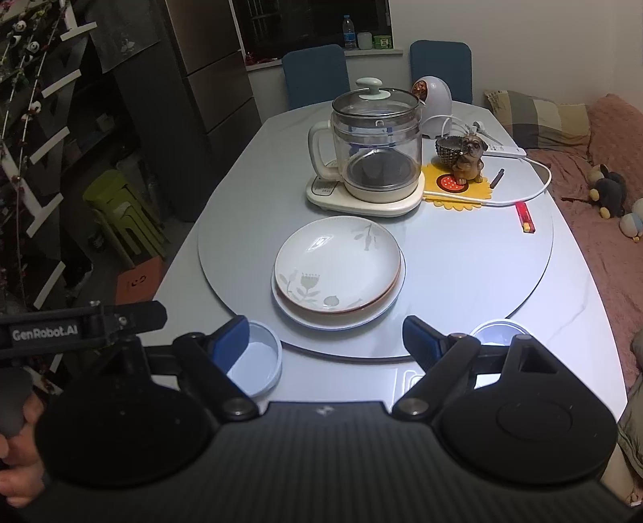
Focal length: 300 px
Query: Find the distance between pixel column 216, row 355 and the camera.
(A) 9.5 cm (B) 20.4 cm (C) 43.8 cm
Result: A
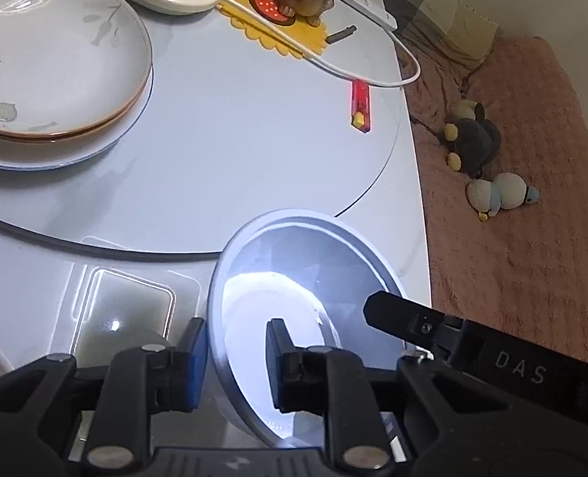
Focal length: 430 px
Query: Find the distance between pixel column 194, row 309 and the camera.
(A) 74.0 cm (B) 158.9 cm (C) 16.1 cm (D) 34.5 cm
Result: D
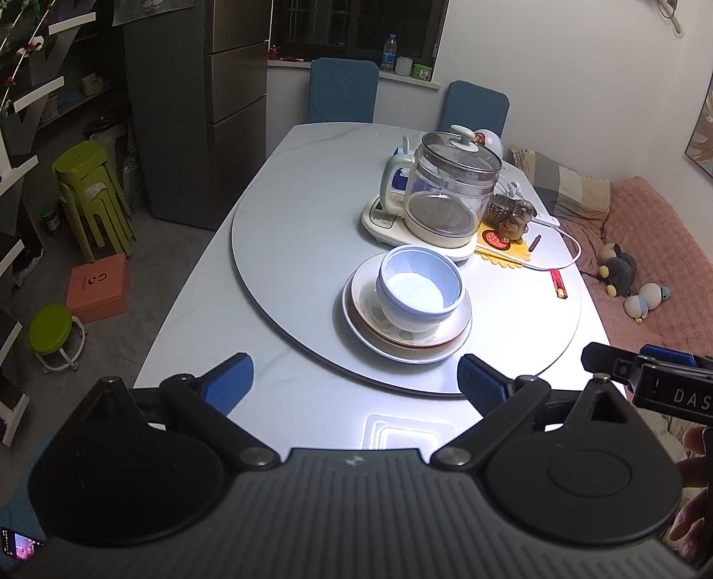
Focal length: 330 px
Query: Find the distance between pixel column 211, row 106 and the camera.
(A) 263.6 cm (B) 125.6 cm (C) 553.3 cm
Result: B
